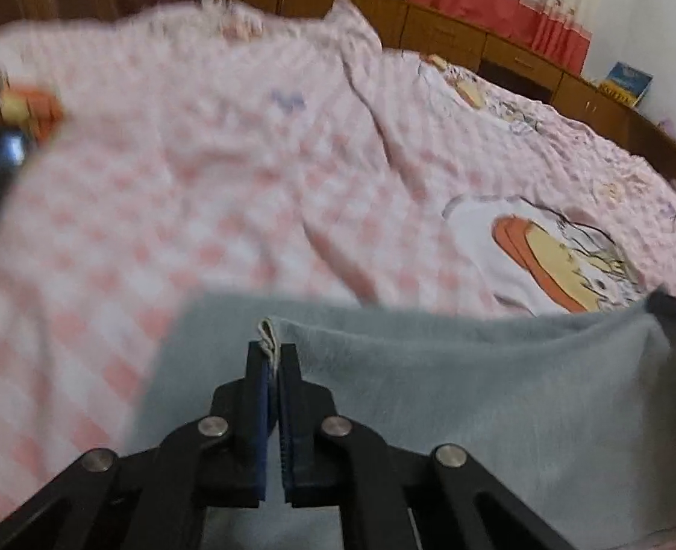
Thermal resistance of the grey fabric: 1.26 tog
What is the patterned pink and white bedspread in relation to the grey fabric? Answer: The bedspread is underneath the grey fabric.
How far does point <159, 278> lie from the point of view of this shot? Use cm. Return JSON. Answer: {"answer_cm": 18.6}
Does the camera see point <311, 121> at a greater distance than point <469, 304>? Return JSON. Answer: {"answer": true}
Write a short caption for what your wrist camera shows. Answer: Gripper lifting grey fabric over a bed
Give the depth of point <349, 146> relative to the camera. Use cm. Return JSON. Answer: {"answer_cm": 41.4}
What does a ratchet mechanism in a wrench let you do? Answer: It lets you keep turning a fastener in one direction without taking the wrench off to reposition it.
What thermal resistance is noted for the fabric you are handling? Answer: The fabric's noted thermal resistance is 1.26 tog.
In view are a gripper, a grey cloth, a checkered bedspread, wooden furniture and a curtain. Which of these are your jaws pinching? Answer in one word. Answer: Cloth
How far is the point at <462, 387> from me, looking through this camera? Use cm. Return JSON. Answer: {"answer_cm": 19.0}
